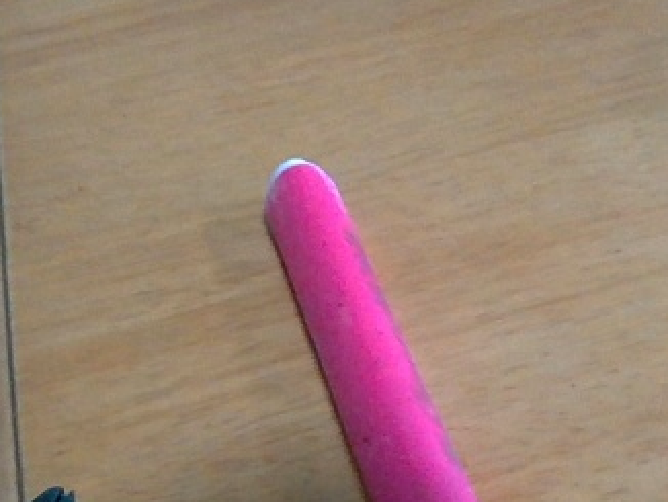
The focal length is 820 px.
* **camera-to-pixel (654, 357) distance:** 0.146 m.
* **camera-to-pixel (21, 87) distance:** 0.227 m.
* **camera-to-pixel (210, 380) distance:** 0.149 m.
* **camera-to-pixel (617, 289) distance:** 0.158 m.
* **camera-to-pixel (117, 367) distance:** 0.152 m.
